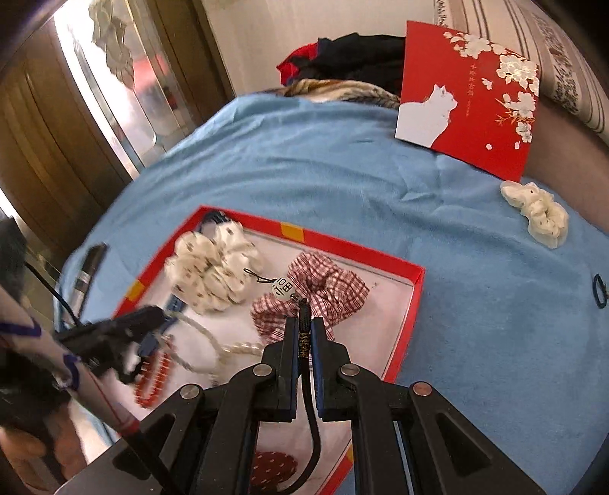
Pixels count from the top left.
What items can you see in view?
Scrunchies, beaded jewellery, a tray, a card, fabric, a gripper
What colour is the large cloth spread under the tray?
Blue
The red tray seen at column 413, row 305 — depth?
It's about 161 mm away.
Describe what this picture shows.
A black gripper is held over a red-rimmed tray of scrunchies and beaded jewellery resting on a cloth-covered surface, with a card and a pile of fabric behind it.
